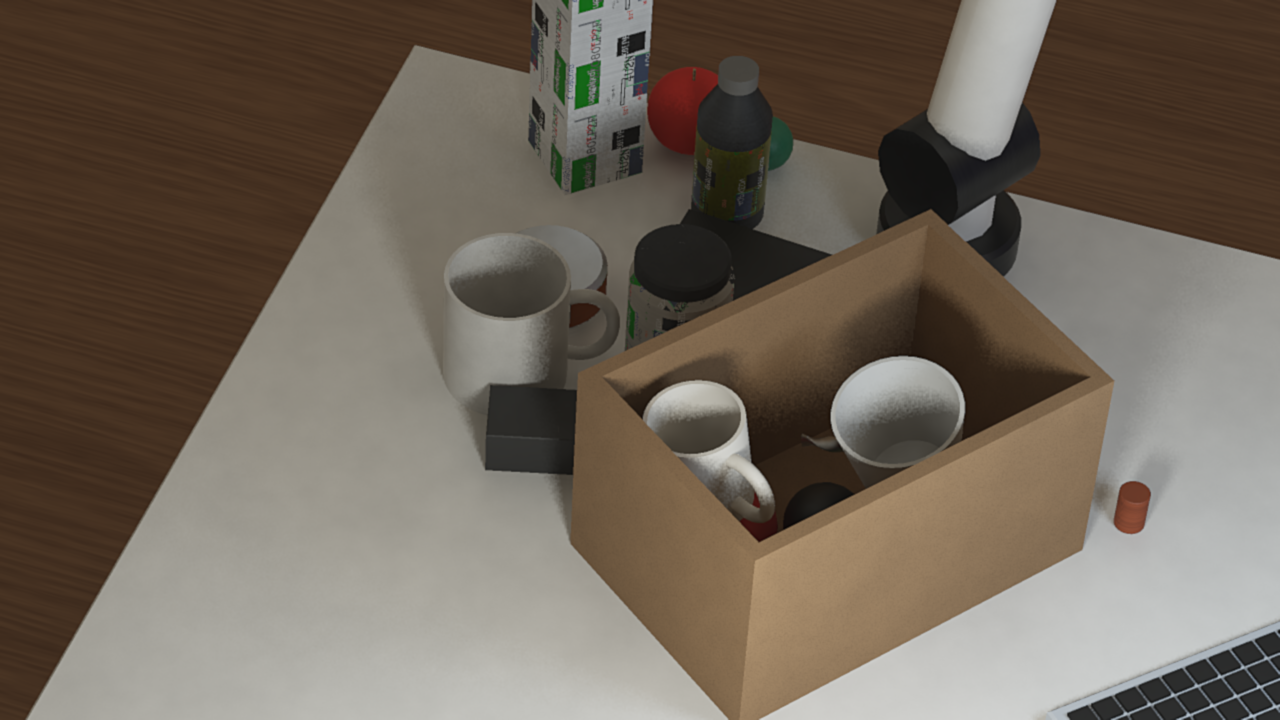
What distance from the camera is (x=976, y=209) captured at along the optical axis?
2.798 metres

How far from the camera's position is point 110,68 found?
156.21 inches

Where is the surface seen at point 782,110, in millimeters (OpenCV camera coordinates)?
(150, -263, 3967)

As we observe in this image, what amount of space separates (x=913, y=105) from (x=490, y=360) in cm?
139.1

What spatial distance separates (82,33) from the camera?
4.006 metres

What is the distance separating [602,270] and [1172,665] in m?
0.525

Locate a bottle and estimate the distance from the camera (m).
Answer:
[733,146], 2.798 m

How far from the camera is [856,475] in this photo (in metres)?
2.686

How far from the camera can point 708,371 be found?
2.581 m

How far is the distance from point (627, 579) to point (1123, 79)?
160.9 cm

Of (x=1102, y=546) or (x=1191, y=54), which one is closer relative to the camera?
(x=1102, y=546)

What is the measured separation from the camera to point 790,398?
2.662 m

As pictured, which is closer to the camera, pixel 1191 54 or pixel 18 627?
pixel 18 627

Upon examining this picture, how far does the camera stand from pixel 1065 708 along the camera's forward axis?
8.293ft

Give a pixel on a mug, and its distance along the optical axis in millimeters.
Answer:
(712,444), 2575 millimeters

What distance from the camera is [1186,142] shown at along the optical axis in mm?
3959

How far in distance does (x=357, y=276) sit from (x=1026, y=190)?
1.249 meters

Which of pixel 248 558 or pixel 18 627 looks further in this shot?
pixel 18 627

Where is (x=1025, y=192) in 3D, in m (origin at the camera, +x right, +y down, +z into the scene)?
(0.399, -0.173, 3.893)
